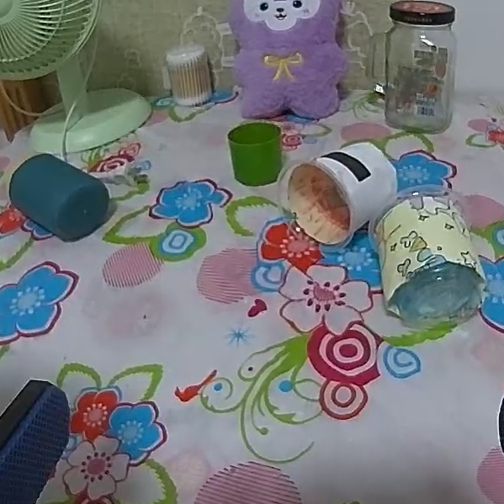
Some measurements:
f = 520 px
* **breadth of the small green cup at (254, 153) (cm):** 5
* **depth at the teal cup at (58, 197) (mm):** 429
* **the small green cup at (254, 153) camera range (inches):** 19
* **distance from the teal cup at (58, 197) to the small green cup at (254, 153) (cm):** 19
